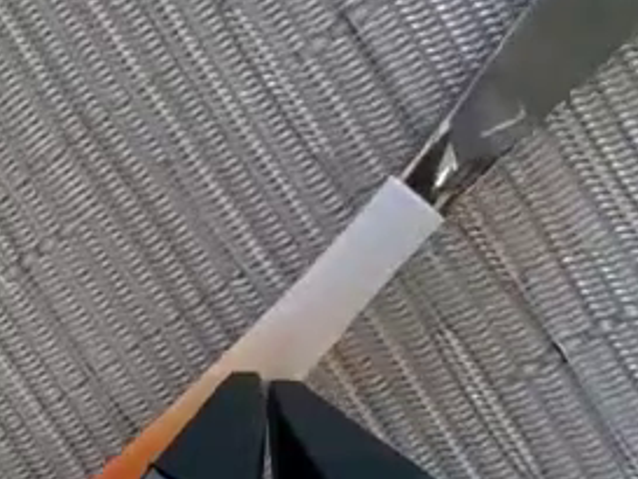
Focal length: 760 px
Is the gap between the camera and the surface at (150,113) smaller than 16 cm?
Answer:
Yes
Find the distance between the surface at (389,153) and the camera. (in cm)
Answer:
12.1 cm
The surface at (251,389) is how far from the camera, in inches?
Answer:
3.8 in
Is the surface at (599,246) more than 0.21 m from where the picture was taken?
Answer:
No
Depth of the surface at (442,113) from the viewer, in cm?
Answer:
12.0 cm
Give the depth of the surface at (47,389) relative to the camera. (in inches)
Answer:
4.9 in
